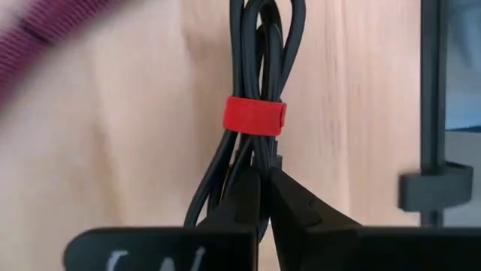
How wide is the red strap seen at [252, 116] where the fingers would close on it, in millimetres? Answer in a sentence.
The red strap seen at [252, 116] is roughly 12 mm across.
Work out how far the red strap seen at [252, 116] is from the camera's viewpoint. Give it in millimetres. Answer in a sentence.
Looking through the camera, the red strap seen at [252, 116] is about 89 mm away.
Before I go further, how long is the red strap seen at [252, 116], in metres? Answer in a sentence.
The physical length of the red strap seen at [252, 116] comes to roughly 0.022 m.
